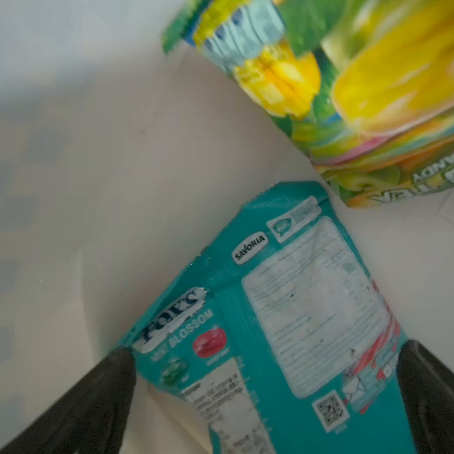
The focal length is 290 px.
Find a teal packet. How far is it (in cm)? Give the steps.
Position in the image: (270, 336)
Endpoints: (195, 407), (385, 302)
Size in pixels = sqrt((385 - 195)^2 + (407 - 302)^2) = 217 px
True size ≈ 10.4 cm
Depth = focal length * true size / size in pixels = 290 * 10.4 / 217 = 13.9 cm
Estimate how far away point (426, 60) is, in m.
0.07
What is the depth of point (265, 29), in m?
0.08
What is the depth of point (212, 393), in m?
0.14
